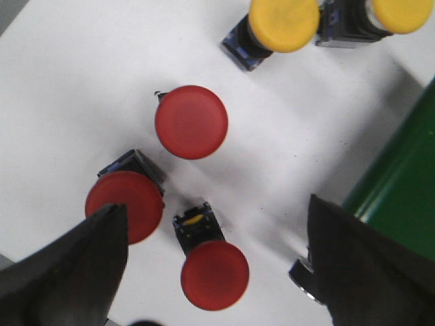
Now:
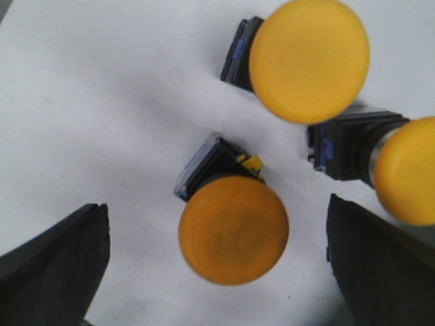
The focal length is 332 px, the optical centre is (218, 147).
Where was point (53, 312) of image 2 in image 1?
on the gripper
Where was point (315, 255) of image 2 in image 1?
[317, 124]
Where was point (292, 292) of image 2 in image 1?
[297, 153]
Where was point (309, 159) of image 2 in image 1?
[319, 43]
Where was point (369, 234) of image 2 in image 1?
on the gripper
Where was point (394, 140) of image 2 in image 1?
out of view
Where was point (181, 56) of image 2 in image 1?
out of view
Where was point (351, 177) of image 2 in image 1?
[353, 33]
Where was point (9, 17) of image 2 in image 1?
out of view
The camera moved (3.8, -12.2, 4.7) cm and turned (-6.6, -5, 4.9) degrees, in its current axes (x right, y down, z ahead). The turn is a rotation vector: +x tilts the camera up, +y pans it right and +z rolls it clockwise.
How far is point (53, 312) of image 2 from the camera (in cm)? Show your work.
Match in image 1: it moves with the camera, so can't triangulate
Depth by eye ~ 7.5 cm
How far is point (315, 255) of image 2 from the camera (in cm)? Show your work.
Match in image 1: (317, 124)
Lens distortion: small
With the camera's turn undone = (317, 124) rotated by (6.6, 5, -4.9) degrees = (347, 74)
Parallax in y = 74 - 255 = -181 px
Pixels from centre = 74 - 147 = -73 px
Depth = (focal length * move down - pixels from centre * move ahead) / parallax = (332 * (-12.2) - (-73) * 4.7) / (-181) = (-4050.4 - (-343.1)) / (-181) = -3707.3 / (-181) = 20.5 cm
